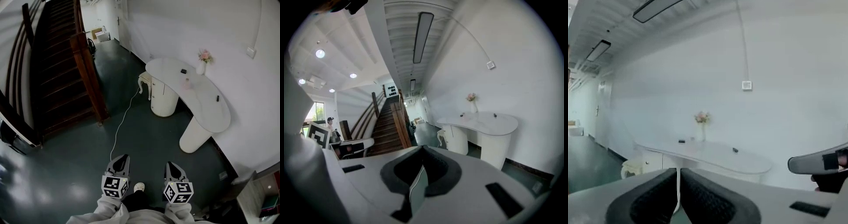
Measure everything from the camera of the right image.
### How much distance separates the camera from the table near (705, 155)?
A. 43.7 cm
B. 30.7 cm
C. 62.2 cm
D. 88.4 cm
D.

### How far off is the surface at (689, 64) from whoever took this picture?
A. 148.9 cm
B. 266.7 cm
A.

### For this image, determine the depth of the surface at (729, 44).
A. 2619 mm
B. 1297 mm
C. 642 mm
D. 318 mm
B.

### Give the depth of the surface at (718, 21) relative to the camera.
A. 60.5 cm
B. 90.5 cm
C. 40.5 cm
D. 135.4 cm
D.

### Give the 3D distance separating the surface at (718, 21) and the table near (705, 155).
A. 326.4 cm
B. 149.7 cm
B.

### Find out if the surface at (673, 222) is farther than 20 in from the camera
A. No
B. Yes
B.

